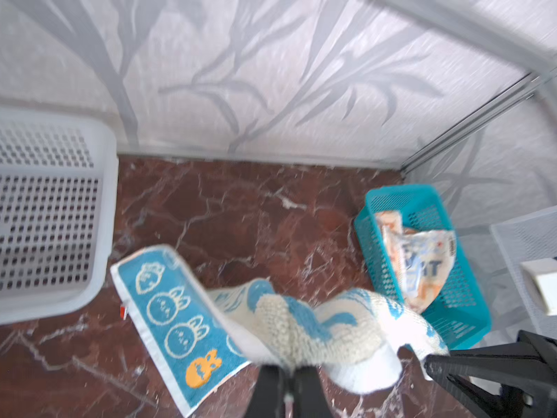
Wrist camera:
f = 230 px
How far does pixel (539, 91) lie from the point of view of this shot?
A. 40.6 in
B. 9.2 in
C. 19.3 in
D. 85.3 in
C

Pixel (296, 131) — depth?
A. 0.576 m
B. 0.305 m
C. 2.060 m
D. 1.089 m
A

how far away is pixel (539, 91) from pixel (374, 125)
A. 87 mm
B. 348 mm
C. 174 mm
B

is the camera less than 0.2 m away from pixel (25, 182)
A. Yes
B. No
B

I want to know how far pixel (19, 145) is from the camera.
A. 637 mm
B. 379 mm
B

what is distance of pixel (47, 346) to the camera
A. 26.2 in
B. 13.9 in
B

